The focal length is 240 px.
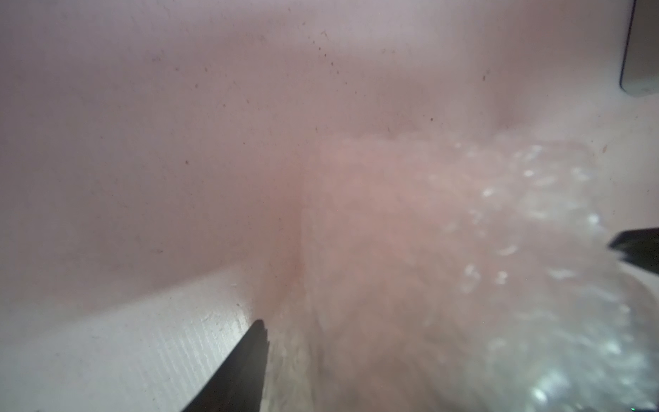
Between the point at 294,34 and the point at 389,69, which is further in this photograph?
the point at 389,69

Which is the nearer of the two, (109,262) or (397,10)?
(109,262)

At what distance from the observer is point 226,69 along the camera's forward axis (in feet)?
0.34

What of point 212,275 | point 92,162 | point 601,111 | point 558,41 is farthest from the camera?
point 601,111

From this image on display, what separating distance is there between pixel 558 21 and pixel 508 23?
0.06m

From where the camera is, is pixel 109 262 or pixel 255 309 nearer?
pixel 109 262

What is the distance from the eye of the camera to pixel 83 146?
0.295ft

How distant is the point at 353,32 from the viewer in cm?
12.1

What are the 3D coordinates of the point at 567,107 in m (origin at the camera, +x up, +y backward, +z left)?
(0.076, -0.196, -0.196)

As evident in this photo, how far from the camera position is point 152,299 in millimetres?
108

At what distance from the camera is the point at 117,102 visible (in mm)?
91

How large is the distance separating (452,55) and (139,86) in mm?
166

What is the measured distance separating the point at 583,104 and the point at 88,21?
32.9cm

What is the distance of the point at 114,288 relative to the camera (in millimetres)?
102

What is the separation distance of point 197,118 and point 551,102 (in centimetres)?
25.1

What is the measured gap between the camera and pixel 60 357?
0.10m

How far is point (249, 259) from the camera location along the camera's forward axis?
0.401 feet

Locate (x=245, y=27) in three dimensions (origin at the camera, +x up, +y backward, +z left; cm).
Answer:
(7.4, -10.3, 3.7)

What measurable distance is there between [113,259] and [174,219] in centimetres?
2.7

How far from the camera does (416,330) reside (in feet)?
0.48

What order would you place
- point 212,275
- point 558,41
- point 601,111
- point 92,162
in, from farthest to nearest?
point 601,111
point 558,41
point 212,275
point 92,162

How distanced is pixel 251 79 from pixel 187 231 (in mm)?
72

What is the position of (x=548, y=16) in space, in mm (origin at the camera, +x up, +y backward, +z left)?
(131, -174, -161)
